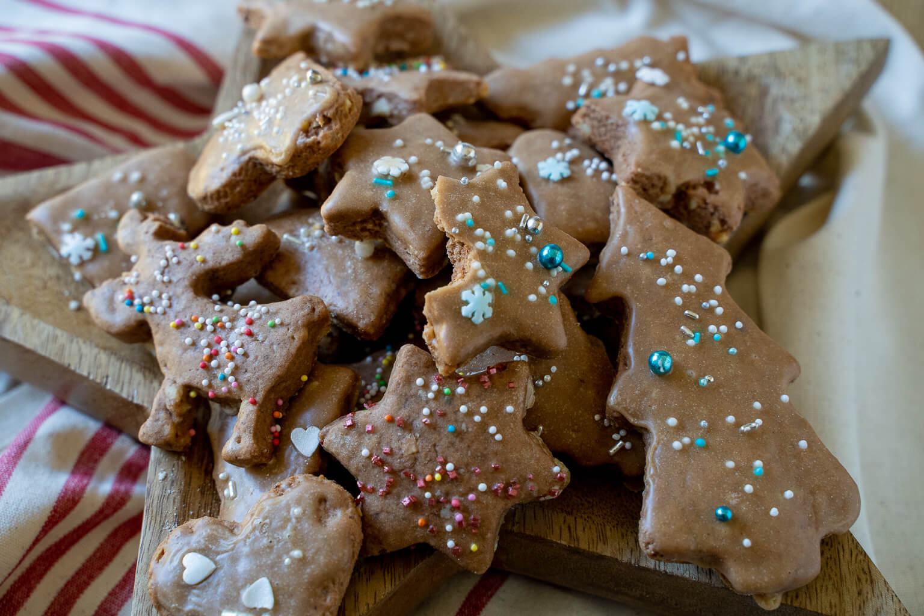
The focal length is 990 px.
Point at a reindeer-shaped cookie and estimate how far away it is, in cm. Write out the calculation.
Pixel: (209, 329)
Opposite edges: (133, 212), (272, 455)
Size in the image = √((272 - 133)² + (455 - 212)²) = 280 px
True size ≈ 6.3 cm
Depth = focal length × true size / size in the image = 990 × 6.3 / 280 = 22.3 cm
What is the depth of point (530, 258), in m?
0.21
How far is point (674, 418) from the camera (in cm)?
20.9
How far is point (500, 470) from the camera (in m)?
0.21
